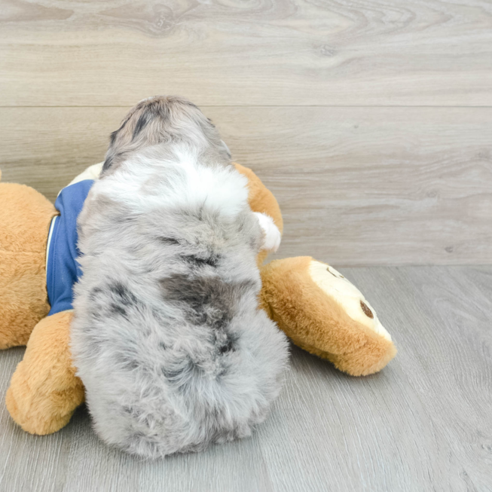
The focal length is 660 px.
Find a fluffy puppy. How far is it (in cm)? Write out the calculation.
Pixel: (173, 290)
Endpoints: (164, 97), (182, 450)
Size in pixels = sqrt((182 - 164)^2 + (450 - 97)^2) = 353 px
Physical size ≈ 23.6 cm
Depth = focal length * physical size / size in pixels = 660 * 23.6 / 353 = 44.1 cm
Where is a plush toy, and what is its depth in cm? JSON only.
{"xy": [18, 307], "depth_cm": 52.7}
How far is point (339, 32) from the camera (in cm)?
60.1
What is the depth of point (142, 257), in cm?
44.5
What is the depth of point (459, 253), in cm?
70.8
